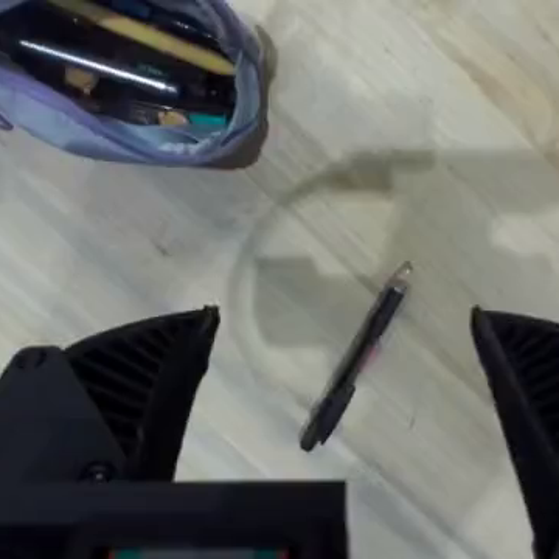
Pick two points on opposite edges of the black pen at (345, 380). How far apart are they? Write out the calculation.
Real size: about 14.7 cm
Edges: (306, 451), (410, 264)
Apparent size = sqrt((410 - 306)^2 + (451 - 264)^2) = 214 px
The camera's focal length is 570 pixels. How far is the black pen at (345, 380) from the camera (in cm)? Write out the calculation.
Depth = focal length * real size / apparent size = 570 * 14.7 / 214 = 39.2 cm
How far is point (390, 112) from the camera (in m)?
0.348
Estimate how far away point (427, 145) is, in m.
0.351
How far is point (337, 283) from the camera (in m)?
0.371
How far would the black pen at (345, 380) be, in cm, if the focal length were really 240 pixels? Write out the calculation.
Depth = focal length * real size / apparent size = 240 * 14.7 / 214 = 16.5 cm
